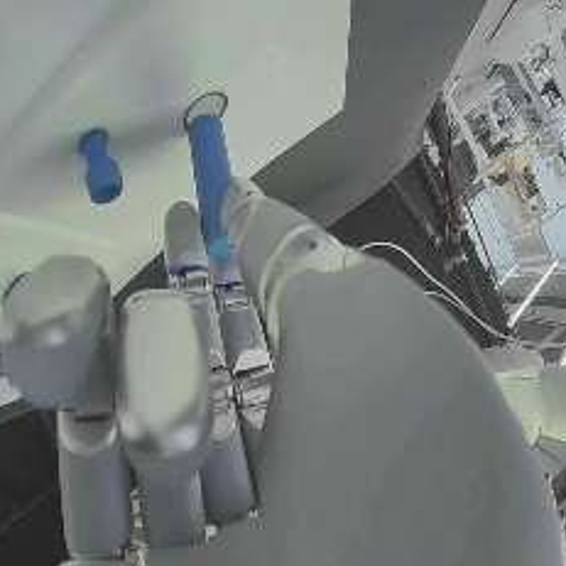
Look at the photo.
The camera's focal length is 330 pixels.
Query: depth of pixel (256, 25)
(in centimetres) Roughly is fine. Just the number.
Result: 12
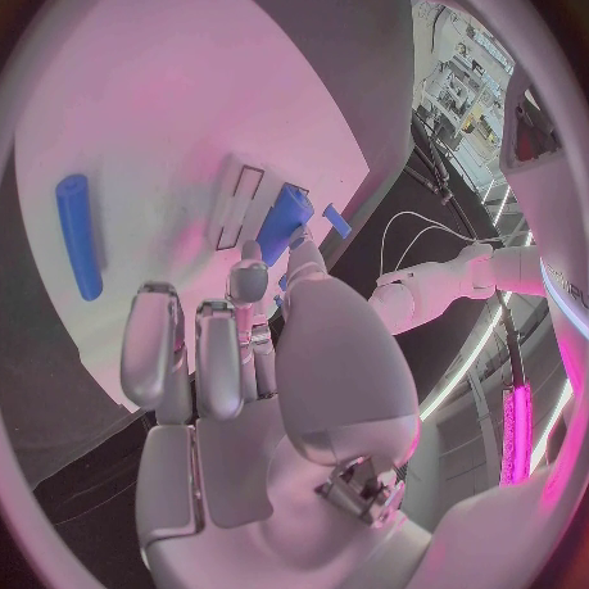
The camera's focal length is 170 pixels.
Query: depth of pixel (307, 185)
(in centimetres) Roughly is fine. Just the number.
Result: 17
